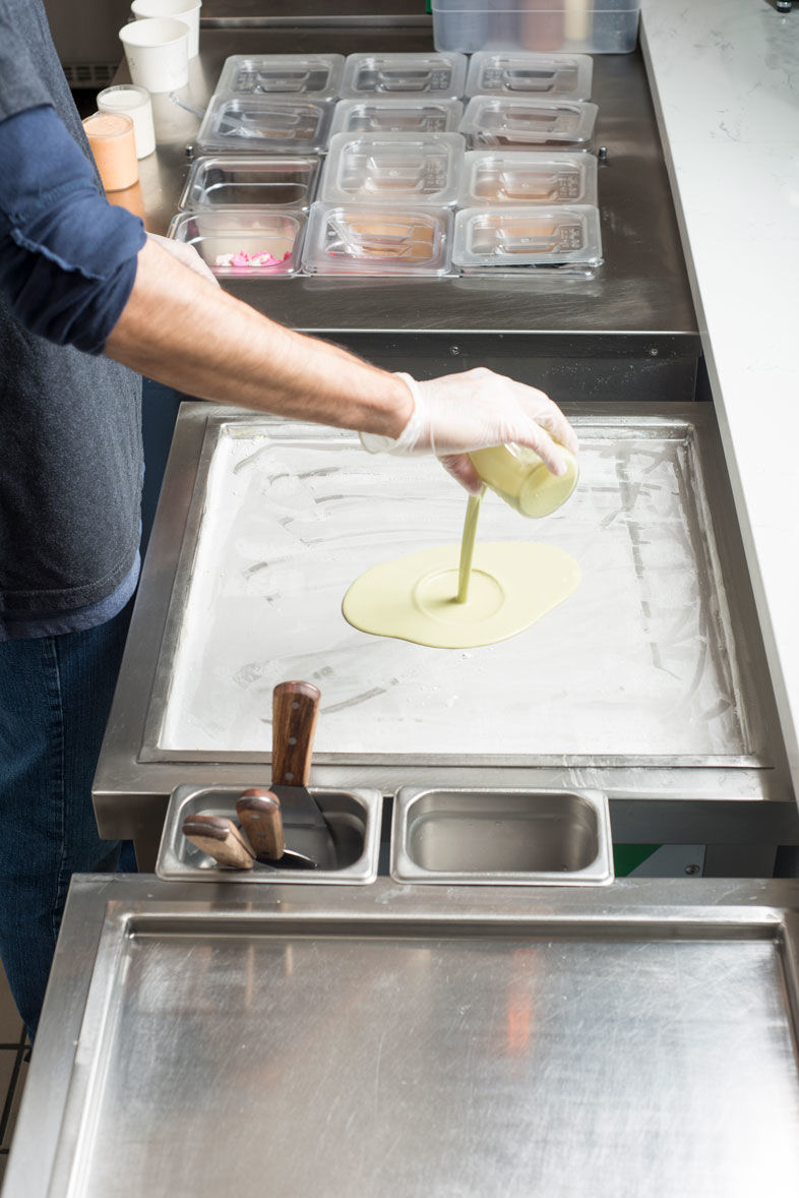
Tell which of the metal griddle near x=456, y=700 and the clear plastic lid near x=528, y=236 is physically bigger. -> metal griddle
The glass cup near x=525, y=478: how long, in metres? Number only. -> 0.10
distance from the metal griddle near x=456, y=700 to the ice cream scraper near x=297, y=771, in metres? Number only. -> 0.21
